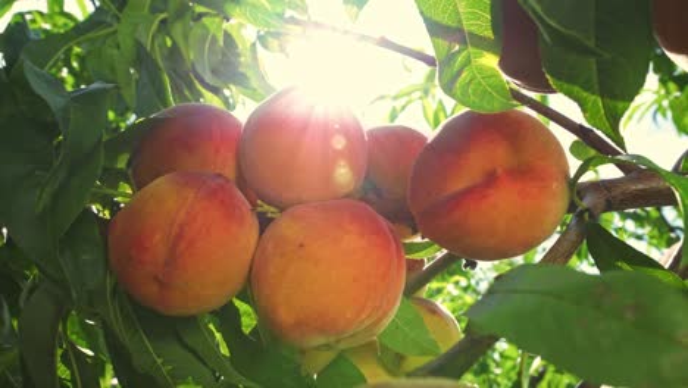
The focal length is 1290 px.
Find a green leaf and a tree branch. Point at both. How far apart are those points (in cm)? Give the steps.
Green leaf: pixel (72, 149), depth: about 55.6 cm
Tree branch: pixel (516, 94), depth: about 64.1 cm
Gap in the image plane: about 20.5 cm
Depth gap = 64.1 - 55.6 = 8.5 cm
Distance = sqrt(gap in the image plane^2 + depth gap^2) = sqrt(20.5^2 + 8.5^2) = 22.2 cm
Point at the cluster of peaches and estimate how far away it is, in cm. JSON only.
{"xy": [325, 212], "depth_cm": 59.3}
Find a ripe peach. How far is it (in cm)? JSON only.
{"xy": [490, 185], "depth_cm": 61.3}
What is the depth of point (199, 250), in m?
0.579
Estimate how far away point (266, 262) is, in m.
0.582
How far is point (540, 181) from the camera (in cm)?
61.6
